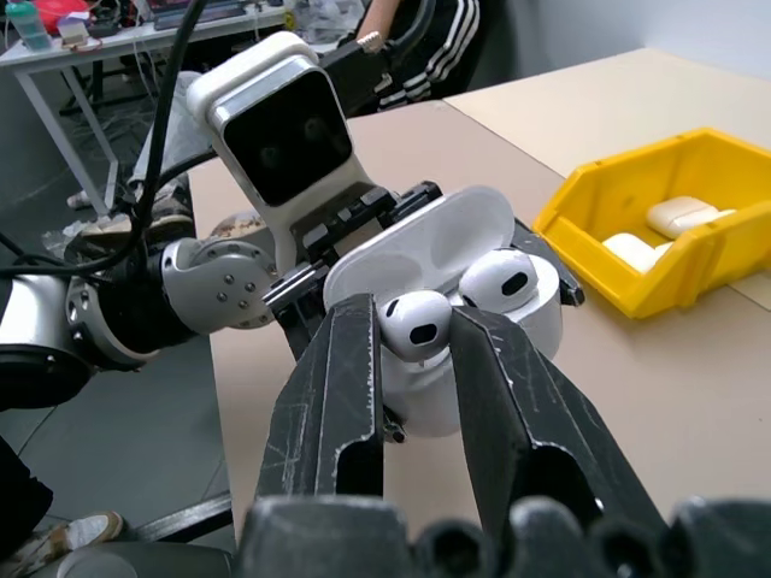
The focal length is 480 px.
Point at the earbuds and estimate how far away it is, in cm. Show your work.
Location: (418, 323)
Endpoints: (415, 292), (415, 361)
Size in pixels = 361 - 292 = 69 px
Real size ~ 1.6 cm
Distance from the camera = focal length * real size / size in pixels = 480 * 1.6 / 69 = 11.1 cm
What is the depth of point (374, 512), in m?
0.046
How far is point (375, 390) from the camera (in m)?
0.066
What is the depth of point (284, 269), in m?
0.197
